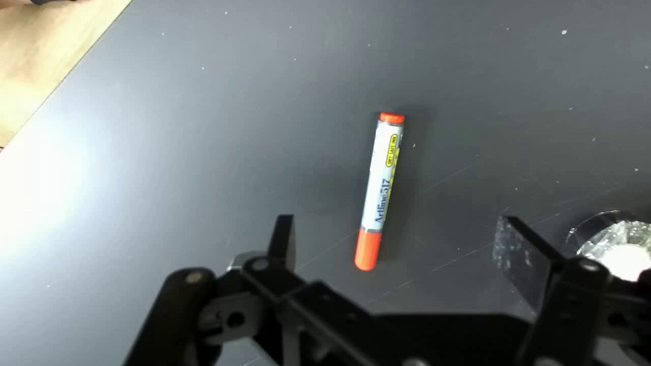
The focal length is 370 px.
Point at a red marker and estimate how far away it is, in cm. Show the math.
Pixel: (380, 190)
Endpoints: (362, 270), (392, 113)
Apparent size = √((392 − 362)² + (270 − 113)²) = 160 px
Actual size ≈ 13.0 cm
Depth = focal length × actual size ÷ apparent size = 370 × 13.0 ÷ 160 = 30.1 cm
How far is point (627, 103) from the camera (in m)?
0.258
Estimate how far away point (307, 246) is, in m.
0.324
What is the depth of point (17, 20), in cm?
108.4
